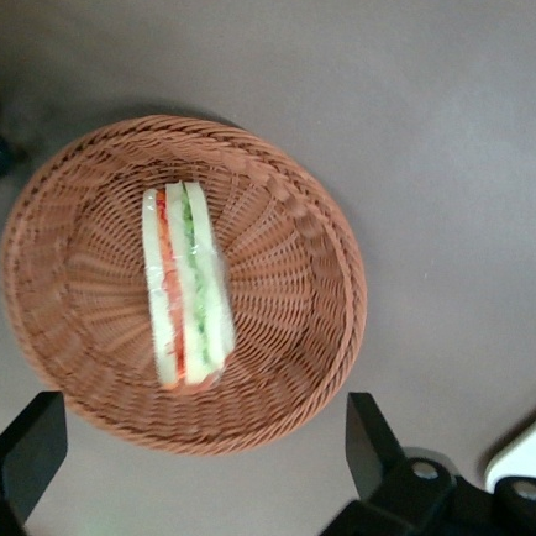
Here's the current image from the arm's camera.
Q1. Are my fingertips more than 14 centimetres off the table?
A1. yes

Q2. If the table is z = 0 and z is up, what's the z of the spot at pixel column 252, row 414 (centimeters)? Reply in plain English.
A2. Its height is 3.7 centimetres.

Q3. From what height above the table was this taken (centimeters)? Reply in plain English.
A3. It's 38.7 centimetres up.

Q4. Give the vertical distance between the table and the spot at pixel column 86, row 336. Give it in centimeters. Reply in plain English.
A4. It's 1.5 centimetres up.

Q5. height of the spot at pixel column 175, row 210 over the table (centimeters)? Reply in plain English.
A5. Its height is 5.1 centimetres.

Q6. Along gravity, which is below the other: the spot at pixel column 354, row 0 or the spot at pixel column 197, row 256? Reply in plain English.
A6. It's the spot at pixel column 354, row 0.

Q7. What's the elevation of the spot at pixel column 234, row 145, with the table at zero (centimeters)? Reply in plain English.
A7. It's 5.7 centimetres up.

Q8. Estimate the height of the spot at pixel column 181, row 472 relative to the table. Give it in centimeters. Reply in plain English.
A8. Its height is 0.0 centimetres.

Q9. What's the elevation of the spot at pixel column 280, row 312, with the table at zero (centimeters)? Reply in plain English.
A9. Its height is 1.6 centimetres.

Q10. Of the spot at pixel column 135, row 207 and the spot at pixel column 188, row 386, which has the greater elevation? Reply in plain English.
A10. The spot at pixel column 188, row 386 is higher.

